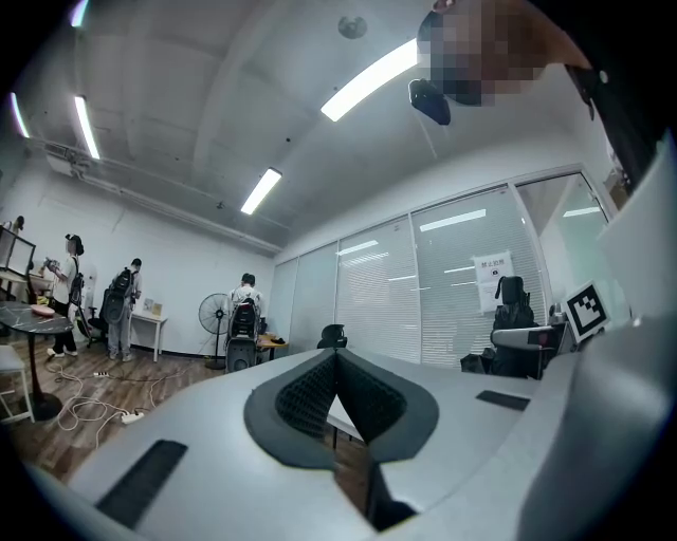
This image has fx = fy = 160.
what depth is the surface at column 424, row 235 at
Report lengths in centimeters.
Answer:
The surface at column 424, row 235 sits about 150 cm away.
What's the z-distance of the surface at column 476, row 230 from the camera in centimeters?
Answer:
114 cm.
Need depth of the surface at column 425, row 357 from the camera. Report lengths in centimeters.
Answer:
About 121 cm.
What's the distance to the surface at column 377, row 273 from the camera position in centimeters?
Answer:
Somewhere near 180 cm.
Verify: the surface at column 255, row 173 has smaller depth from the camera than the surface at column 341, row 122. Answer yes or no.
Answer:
No.
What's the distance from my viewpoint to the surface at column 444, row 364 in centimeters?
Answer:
Around 109 cm.
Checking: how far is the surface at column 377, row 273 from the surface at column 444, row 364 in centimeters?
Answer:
114 cm or so.
